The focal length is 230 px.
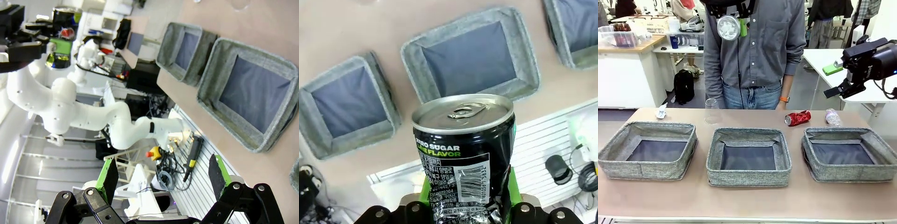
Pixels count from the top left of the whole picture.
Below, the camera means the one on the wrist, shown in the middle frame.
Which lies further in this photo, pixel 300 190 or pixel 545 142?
pixel 300 190

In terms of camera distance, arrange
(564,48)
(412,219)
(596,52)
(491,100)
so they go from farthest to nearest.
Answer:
(596,52), (564,48), (491,100), (412,219)

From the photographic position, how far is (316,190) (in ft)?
5.533

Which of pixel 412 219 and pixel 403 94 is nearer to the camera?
pixel 412 219

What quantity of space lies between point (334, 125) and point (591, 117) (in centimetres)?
89.2

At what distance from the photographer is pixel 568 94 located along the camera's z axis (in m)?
0.590

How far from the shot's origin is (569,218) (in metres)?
0.088

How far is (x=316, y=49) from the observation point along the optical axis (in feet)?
1.817

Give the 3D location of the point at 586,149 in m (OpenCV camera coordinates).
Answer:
(0.536, 0.142, 0.760)

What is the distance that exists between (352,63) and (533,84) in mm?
461

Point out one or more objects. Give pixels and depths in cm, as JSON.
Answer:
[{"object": "dark can", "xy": [466, 159], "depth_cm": 9.7}]

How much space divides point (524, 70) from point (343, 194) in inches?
77.71

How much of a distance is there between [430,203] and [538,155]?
31.91 inches

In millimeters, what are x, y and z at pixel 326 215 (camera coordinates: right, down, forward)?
(-1304, 1064, 1963)

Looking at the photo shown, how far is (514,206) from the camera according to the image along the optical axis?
0.345 feet

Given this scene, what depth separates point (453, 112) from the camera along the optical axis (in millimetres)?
110

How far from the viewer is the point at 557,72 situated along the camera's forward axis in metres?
0.568

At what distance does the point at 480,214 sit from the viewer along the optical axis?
0.361ft
